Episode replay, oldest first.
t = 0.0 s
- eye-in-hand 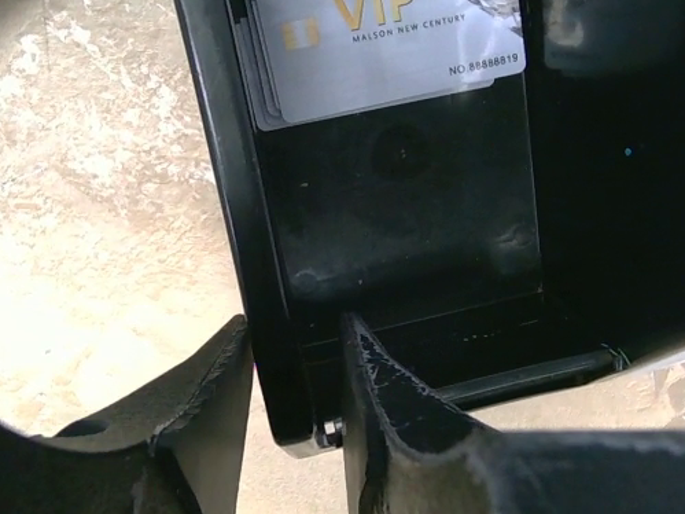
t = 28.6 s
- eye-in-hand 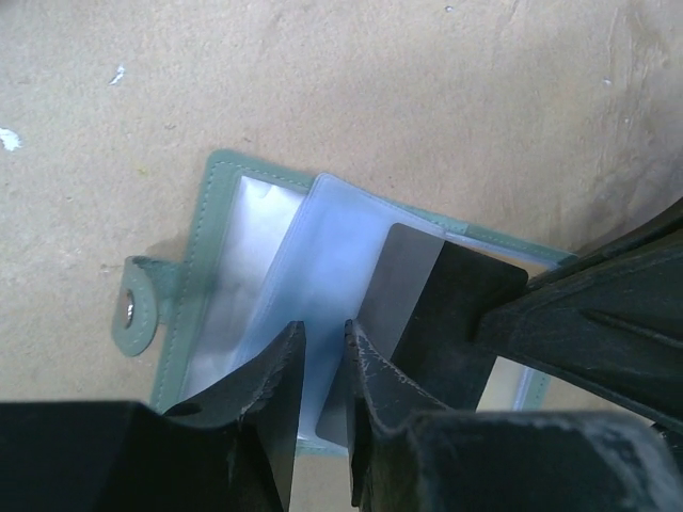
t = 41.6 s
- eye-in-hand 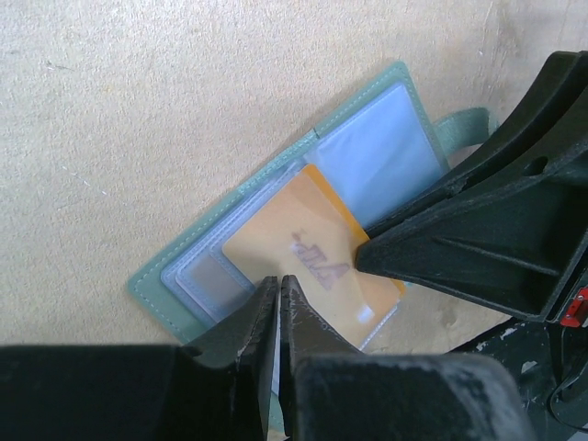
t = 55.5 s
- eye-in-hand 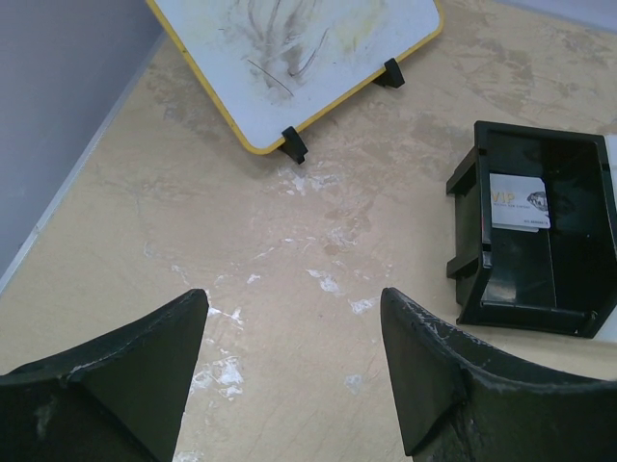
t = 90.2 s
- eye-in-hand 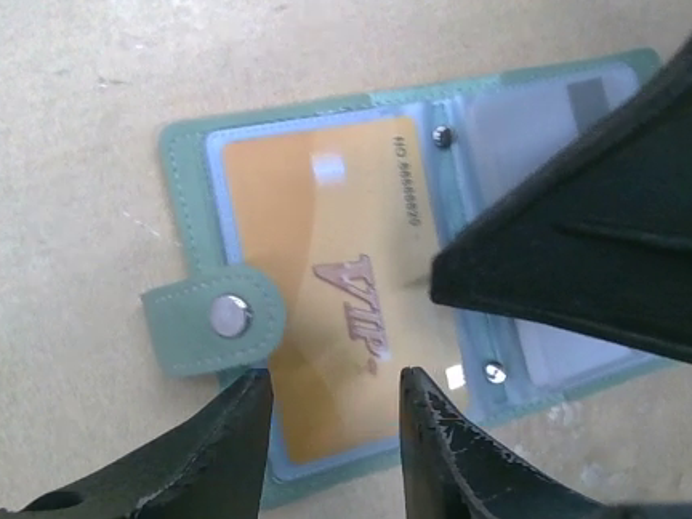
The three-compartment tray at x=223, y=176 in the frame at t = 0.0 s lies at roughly 10.8 centimeters from the camera.
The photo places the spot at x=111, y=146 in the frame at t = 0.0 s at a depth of 17.7 centimeters.
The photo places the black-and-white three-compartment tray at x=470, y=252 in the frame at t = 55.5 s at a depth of 32.5 centimeters.
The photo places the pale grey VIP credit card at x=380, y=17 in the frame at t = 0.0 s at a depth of 17.4 centimeters.
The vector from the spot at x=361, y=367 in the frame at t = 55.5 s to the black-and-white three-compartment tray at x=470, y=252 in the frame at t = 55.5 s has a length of 14.1 centimeters.
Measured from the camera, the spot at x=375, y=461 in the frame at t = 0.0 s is 6.5 centimeters away.
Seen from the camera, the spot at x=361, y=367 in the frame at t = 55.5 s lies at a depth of 34.0 centimeters.
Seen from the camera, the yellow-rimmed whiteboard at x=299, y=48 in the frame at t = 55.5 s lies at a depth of 38.1 centimeters.
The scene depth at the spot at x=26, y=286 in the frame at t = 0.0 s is 18.4 centimeters.
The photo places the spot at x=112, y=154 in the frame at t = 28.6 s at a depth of 12.9 centimeters.
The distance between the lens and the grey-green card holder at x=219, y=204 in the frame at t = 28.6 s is 14.0 centimeters.
